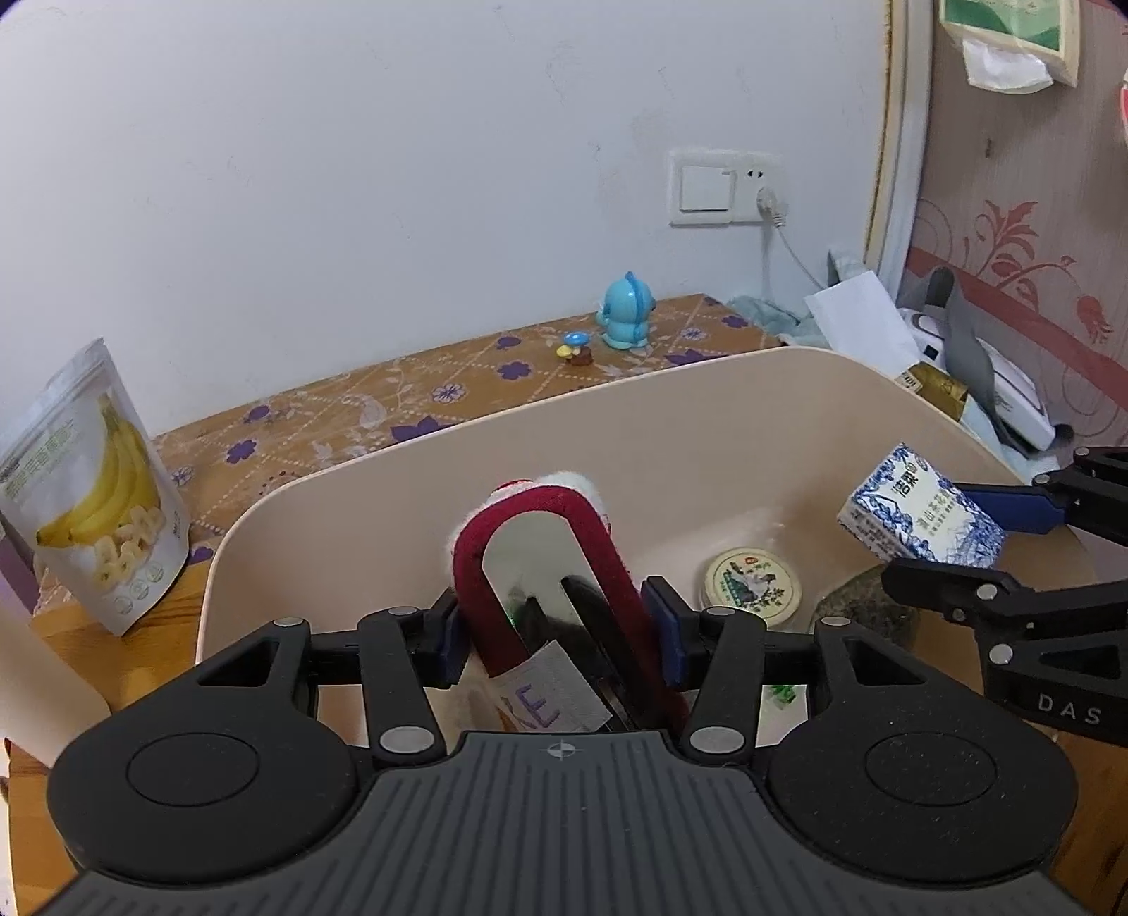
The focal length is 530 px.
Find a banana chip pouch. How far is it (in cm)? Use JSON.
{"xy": [127, 513], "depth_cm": 24.5}
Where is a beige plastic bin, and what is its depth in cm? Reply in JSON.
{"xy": [703, 459], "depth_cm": 26.1}
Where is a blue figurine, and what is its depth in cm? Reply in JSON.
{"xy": [628, 304], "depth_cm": 45.5}
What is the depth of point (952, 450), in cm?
19.5
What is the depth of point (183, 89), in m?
0.25
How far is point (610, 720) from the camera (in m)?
0.11
